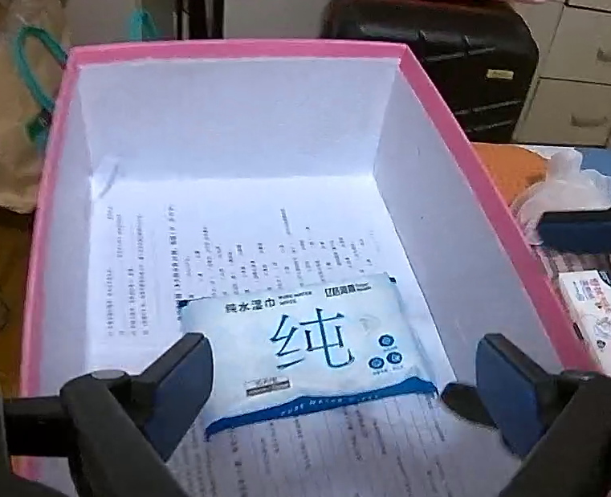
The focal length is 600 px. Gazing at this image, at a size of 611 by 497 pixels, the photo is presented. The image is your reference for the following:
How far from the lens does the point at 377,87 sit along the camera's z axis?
36.9 centimetres

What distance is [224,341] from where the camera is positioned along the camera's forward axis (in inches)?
11.99

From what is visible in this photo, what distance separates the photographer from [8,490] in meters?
0.066

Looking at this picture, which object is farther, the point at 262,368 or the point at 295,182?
the point at 295,182

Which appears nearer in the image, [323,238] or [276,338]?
[276,338]

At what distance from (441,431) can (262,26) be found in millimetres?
945

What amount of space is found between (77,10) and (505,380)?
4.106ft

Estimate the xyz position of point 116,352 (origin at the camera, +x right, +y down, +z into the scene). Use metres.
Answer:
(-0.102, 0.057, 0.308)

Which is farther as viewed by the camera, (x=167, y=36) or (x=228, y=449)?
(x=167, y=36)

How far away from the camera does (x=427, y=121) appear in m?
0.330

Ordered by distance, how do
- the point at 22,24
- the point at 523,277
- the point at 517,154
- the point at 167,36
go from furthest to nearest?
the point at 167,36 > the point at 22,24 > the point at 517,154 > the point at 523,277

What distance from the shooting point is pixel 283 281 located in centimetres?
35.6

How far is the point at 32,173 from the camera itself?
992 mm

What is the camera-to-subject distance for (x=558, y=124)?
4.315ft

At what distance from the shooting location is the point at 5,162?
0.945 metres

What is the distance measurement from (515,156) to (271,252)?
8.97 inches

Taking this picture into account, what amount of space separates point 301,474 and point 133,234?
0.180m

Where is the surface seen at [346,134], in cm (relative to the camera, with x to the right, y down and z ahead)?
(2.7, -7.6, 39.4)

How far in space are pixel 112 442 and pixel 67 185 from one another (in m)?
0.238

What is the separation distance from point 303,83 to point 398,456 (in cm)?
22.3

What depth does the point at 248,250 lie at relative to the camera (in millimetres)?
369

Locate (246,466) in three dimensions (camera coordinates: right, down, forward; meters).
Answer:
(-0.029, 0.105, 0.276)

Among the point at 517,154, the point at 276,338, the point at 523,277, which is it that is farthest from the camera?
the point at 517,154
